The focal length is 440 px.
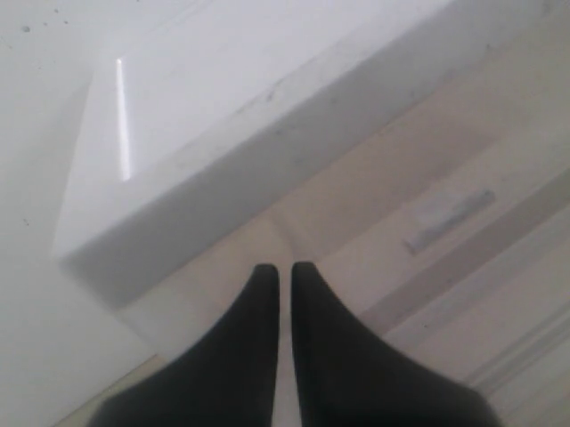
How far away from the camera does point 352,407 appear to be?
5.1 cm

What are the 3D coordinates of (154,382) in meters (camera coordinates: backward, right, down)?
(-0.061, -0.018, 0.026)

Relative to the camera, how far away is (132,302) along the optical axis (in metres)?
0.112

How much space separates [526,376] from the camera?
207mm

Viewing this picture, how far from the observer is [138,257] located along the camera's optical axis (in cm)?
10.6

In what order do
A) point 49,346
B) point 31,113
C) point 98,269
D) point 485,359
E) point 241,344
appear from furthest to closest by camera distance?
1. point 49,346
2. point 31,113
3. point 485,359
4. point 98,269
5. point 241,344

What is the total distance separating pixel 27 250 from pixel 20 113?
10.9 centimetres

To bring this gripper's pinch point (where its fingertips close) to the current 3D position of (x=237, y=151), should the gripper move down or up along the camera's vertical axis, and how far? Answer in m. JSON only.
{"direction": "up", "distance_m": 0.042}

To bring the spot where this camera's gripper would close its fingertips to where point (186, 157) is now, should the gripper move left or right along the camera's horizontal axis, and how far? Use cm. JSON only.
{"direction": "left", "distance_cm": 2.6}

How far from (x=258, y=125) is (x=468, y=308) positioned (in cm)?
15.6

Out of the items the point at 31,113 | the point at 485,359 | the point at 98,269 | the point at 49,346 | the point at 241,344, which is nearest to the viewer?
the point at 241,344

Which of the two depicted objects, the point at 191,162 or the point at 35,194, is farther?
the point at 35,194

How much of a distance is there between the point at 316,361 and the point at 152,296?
6.2 cm

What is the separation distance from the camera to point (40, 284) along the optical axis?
1.170 feet

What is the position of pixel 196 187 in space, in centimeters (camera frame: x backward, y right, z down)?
(-10.4, -2.1, -0.2)

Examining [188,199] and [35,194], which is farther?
[35,194]

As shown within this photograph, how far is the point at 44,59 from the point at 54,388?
0.984ft

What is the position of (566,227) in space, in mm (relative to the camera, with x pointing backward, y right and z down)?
(-214, 137, 16)

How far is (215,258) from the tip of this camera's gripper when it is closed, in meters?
0.027

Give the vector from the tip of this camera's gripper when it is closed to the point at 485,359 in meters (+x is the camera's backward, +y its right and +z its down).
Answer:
(-0.098, 0.098, 0.050)

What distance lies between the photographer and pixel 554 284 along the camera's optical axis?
0.733ft

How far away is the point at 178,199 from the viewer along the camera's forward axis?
4.10 inches

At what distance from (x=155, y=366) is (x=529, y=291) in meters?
0.341

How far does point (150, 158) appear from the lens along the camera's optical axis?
0.126m

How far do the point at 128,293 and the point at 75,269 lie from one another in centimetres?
1.4

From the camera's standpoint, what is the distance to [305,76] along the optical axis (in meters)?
0.110

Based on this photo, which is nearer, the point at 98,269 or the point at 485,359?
the point at 98,269
